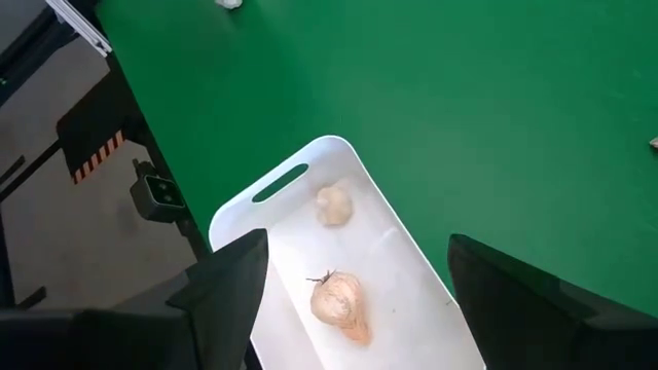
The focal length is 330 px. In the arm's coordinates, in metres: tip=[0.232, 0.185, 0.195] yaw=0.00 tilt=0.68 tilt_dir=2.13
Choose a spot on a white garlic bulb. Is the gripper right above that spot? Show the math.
White garlic bulb: at (332, 199)
Where the gripper would land: (432, 251)
Offset right in the picture: about -0.088 m
Offset up in the picture: about 0.048 m
Picture right, in the arm's axes = (cos(yaw), sin(yaw)) = (cos(0.00), sin(0.00)) = (1.000, 0.000)
Picture up, in the arm's axes = (-sin(yaw), cos(yaw)) = (0.000, 1.000)
Move = offset right * picture right + offset up * picture up = -0.088 * (1.000, 0.000) + 0.048 * (0.000, 1.000) = (-0.088, 0.048) m
New position = tip + move = (0.232, 0.185) + (-0.088, 0.048) = (0.144, 0.233) m
Length of the move = sqrt((-0.088)^2 + 0.048^2) = 0.100 m
Lined up (within 0.02 m)? 0.100 >= 0.02, so no
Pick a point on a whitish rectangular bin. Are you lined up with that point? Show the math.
Whitish rectangular bin: at (368, 248)
Where the gripper would land: (432, 251)
Offset right in the picture: about -0.057 m
Offset up in the picture: about 0.003 m
Picture right, in the arm's axes = (cos(yaw), sin(yaw)) = (cos(0.00), sin(0.00)) = (1.000, 0.000)
Picture up, in the arm's axes = (-sin(yaw), cos(yaw)) = (0.000, 1.000)
Move = offset right * picture right + offset up * picture up = -0.057 * (1.000, 0.000) + 0.003 * (0.000, 1.000) = (-0.057, 0.003) m
New position = tip + move = (0.232, 0.185) + (-0.057, 0.003) = (0.175, 0.188) m
Length of the move = sqrt((-0.057)^2 + 0.003^2) = 0.057 m
Lined up (within 0.02 m)? 0.057 >= 0.02, so no
